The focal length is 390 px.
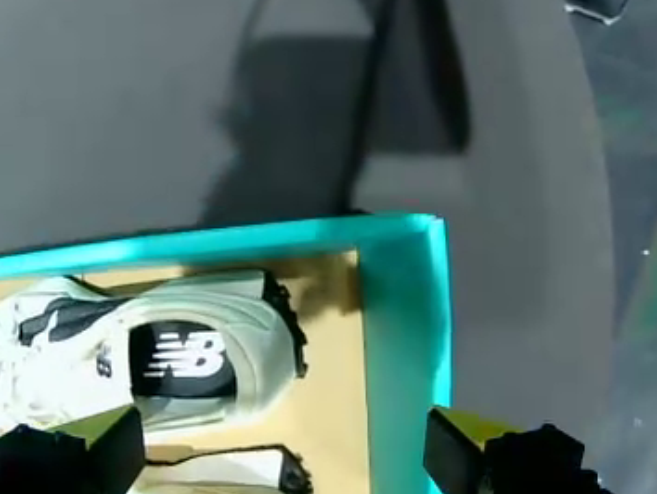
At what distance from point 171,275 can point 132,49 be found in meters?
0.193

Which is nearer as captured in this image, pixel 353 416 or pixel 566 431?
pixel 353 416

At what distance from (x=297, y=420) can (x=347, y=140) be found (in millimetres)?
220

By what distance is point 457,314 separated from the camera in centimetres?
31.0

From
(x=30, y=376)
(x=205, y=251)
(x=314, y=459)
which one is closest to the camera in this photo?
(x=205, y=251)

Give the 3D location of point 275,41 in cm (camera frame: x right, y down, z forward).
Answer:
(-4.0, -16.6, 28.5)

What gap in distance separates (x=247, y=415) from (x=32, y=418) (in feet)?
0.489

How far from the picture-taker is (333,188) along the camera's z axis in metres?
0.293

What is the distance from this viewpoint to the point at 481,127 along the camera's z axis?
0.311m

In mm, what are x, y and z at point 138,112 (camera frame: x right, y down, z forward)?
(-147, -108, 270)

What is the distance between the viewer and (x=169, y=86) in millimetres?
273

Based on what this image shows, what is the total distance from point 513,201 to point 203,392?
288mm

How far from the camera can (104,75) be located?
0.264 meters

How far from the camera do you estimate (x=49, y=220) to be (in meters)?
0.260

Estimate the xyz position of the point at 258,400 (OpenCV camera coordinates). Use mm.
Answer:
(-30, 66, 159)

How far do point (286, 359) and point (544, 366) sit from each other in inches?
10.81

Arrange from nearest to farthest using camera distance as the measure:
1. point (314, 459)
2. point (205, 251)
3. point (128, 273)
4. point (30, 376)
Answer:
point (205, 251), point (30, 376), point (128, 273), point (314, 459)

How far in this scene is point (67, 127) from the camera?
261 mm

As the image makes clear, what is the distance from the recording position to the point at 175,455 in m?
0.270

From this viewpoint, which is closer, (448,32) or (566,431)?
(448,32)

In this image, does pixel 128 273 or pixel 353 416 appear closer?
pixel 128 273

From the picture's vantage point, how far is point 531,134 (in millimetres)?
319

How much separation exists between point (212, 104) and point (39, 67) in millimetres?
176
